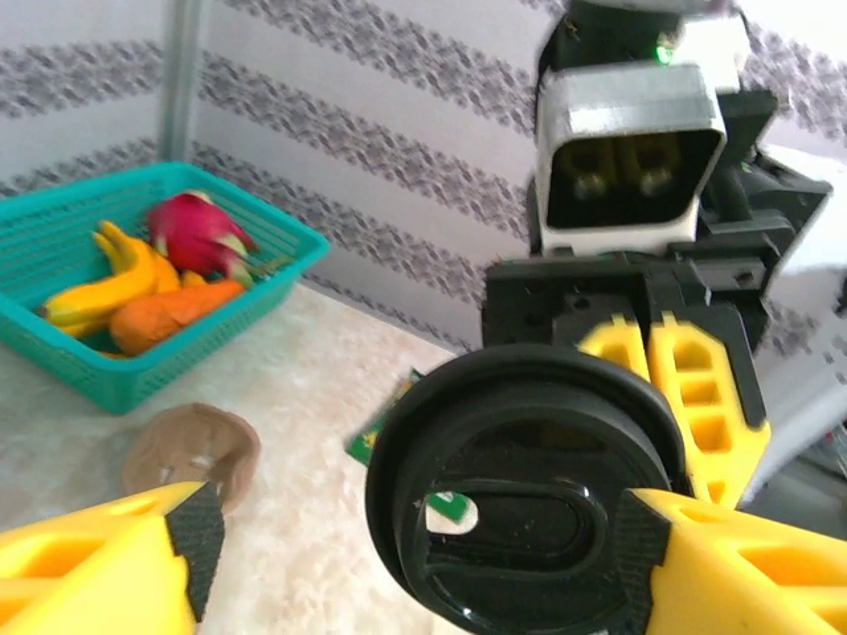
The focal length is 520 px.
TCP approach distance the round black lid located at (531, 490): 3.0 cm.
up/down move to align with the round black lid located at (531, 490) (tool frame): Down 2.4 cm.
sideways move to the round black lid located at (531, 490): Right 2.8 cm.
